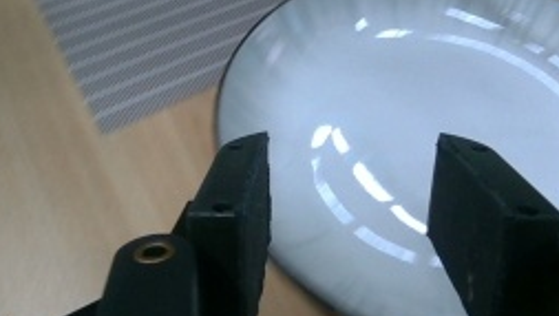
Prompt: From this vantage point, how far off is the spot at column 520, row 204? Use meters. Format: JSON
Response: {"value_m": 0.067}

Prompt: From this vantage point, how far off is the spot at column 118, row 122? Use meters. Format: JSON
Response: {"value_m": 0.226}

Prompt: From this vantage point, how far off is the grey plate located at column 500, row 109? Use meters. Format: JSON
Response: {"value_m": 0.210}

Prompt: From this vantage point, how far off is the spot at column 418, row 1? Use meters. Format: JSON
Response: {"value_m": 0.228}

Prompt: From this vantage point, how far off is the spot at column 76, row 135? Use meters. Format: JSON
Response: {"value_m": 0.223}

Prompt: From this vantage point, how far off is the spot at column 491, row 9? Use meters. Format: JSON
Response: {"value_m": 0.222}

